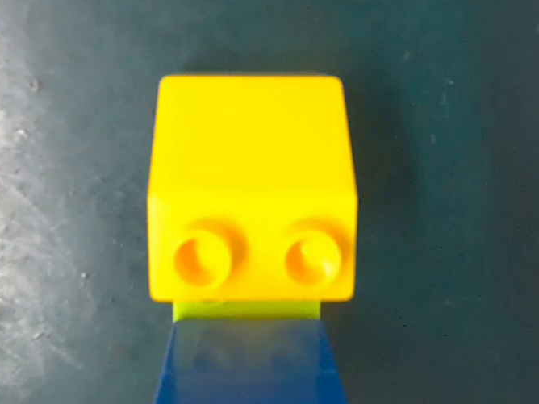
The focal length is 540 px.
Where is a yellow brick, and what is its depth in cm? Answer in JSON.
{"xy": [250, 155], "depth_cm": 9.4}
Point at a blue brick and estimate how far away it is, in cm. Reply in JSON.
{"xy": [250, 397], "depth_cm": 8.7}
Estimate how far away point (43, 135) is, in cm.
12.0
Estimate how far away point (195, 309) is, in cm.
10.8
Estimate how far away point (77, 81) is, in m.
0.119
